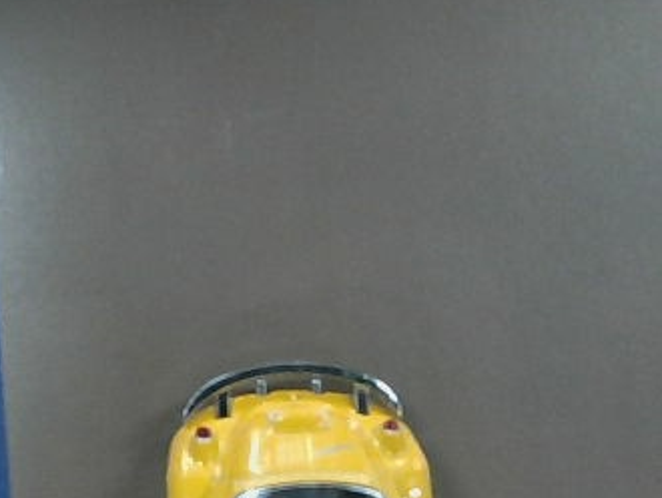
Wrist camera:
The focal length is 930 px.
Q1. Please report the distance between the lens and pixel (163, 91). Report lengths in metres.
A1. 0.191 m

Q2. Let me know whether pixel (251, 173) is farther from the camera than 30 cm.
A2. no

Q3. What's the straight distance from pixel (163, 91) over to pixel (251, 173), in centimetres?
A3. 2.5 cm

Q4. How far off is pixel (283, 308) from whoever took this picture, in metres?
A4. 0.187 m

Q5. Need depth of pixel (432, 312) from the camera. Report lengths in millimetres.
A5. 191 mm

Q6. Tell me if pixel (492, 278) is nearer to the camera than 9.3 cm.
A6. no

